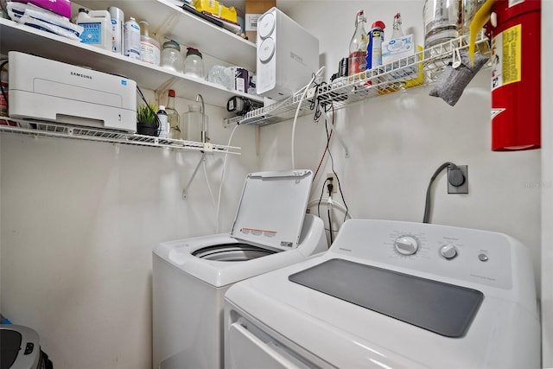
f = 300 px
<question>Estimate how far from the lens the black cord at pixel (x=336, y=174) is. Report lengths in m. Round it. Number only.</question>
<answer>1.3</answer>
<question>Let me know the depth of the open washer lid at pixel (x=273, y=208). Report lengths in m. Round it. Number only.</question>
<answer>1.3</answer>
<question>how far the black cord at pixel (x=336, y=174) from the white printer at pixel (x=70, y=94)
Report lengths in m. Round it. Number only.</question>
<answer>1.0</answer>
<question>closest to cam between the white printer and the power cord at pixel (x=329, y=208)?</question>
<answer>white printer</answer>
